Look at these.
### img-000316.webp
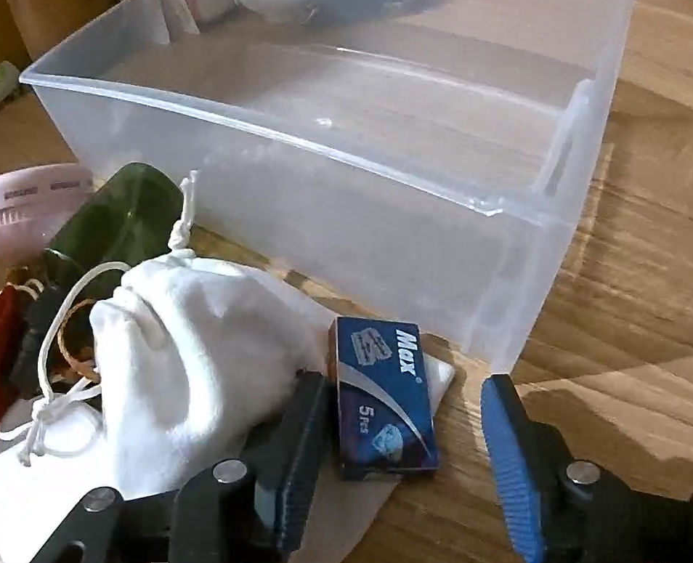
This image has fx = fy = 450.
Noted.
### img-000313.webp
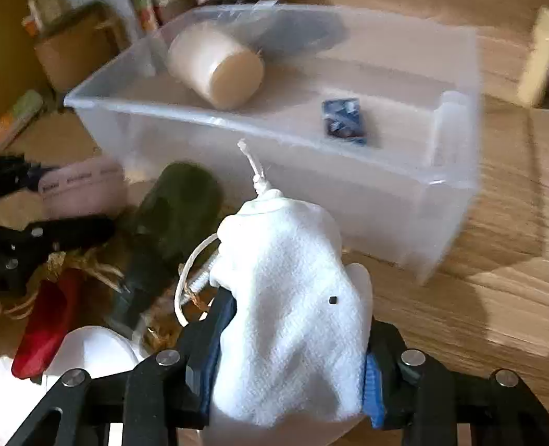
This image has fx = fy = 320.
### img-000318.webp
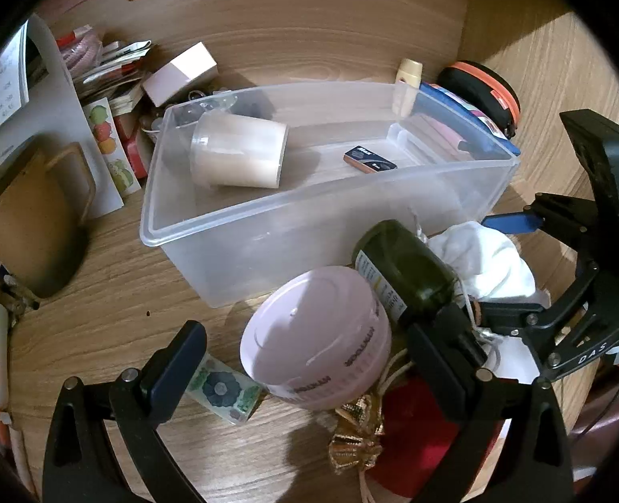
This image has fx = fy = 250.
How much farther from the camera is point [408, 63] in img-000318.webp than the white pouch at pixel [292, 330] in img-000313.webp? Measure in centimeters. 18.5 cm
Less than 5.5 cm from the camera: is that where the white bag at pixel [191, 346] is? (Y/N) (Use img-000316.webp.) N
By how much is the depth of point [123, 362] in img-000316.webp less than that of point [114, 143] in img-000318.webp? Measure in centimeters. 5.2 cm
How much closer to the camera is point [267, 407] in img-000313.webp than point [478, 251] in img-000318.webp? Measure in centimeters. 5.2 cm
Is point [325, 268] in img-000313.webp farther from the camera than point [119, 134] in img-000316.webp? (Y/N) N
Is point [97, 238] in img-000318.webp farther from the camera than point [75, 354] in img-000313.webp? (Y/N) Y
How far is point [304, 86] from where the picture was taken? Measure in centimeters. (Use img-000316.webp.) 23.9 cm
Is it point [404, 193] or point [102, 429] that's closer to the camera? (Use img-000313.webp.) point [102, 429]
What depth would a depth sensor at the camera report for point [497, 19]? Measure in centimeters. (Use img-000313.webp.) 21.1 cm
